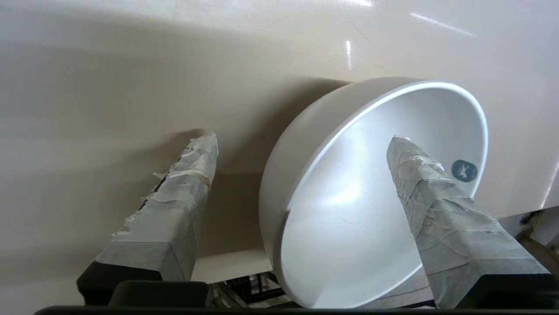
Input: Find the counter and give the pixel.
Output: column 108, row 87
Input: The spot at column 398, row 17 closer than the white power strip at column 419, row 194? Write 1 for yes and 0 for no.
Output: This image doesn't seem to have a white power strip in it.
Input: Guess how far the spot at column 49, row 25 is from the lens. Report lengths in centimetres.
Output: About 9.0 cm from the camera.
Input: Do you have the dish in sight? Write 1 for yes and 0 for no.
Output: 1
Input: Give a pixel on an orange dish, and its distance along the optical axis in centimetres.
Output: There isn't an orange dish in this view.
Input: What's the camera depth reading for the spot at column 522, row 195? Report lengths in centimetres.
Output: Its depth is about 36.6 cm.
